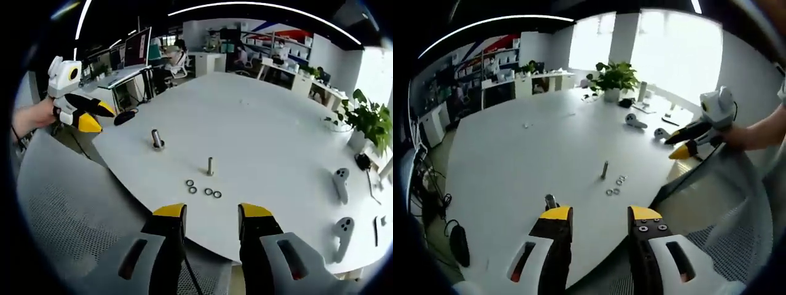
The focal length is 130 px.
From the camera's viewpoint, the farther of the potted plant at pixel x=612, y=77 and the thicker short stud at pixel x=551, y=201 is the potted plant.
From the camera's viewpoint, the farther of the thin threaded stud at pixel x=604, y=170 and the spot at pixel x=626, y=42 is the spot at pixel x=626, y=42.
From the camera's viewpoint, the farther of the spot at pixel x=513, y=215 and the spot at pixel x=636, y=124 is the spot at pixel x=636, y=124.
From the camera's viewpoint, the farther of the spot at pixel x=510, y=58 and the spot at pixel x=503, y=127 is the spot at pixel x=510, y=58.
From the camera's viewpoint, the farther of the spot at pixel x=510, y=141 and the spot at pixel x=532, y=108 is the spot at pixel x=532, y=108.
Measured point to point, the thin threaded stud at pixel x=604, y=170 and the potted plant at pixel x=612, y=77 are 780 millimetres apart.
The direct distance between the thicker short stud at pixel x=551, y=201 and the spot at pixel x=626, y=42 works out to 3098 millimetres.
